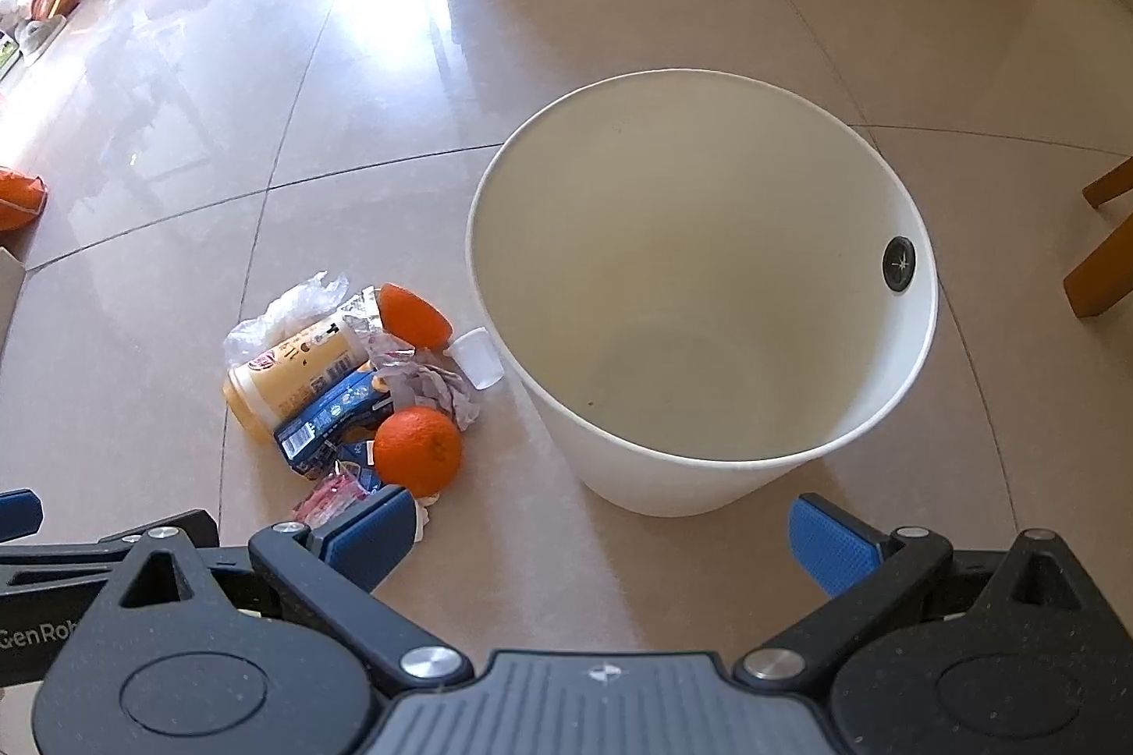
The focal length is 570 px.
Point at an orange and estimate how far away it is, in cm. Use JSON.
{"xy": [418, 450], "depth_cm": 44.4}
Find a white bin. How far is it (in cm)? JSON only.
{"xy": [678, 242], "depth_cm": 43.0}
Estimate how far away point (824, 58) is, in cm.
71.0
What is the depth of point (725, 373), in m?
0.495
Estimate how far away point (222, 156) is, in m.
0.654
